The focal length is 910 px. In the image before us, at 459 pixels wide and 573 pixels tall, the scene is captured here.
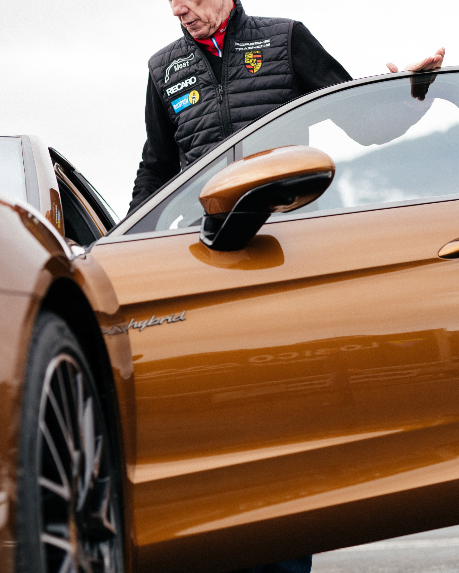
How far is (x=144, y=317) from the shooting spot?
6.66 ft

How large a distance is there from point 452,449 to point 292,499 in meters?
0.41

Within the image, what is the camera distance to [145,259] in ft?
6.97

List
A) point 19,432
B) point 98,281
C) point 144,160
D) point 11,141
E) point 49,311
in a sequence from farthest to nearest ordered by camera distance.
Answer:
point 144,160
point 11,141
point 98,281
point 49,311
point 19,432

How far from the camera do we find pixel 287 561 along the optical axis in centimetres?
270

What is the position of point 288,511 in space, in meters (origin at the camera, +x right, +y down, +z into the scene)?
(0.13, 0.50, 2.02)

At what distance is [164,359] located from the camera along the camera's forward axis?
6.53 ft

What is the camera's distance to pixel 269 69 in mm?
3158

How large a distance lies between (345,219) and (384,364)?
40cm

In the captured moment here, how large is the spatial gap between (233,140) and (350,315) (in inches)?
23.9

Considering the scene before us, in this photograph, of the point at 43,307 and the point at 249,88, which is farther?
the point at 249,88

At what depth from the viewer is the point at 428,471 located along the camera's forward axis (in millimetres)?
2126

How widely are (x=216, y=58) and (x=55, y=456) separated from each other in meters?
1.99

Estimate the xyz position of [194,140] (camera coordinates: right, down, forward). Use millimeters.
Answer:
(-119, -500, 3113)

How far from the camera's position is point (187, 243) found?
2177 mm

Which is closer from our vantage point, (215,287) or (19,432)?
(19,432)

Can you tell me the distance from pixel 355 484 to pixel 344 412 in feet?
0.56

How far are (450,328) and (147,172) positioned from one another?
1602 mm

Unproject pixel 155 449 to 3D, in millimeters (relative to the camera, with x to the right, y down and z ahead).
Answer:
(-160, 353, 1963)

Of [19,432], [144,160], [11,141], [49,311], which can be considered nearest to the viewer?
[19,432]

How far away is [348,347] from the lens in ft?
6.78

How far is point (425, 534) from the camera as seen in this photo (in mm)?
13372
